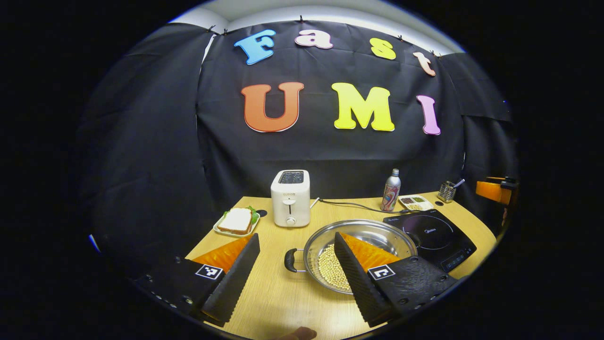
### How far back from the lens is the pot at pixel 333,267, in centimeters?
That's 27.3 cm.

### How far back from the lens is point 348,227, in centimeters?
That's 35.6 cm.

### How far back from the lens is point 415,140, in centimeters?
That's 65.8 cm.

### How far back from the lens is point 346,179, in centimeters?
That's 73.3 cm.

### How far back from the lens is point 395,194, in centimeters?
That's 47.3 cm.

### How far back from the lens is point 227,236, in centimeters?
That's 38.2 cm.

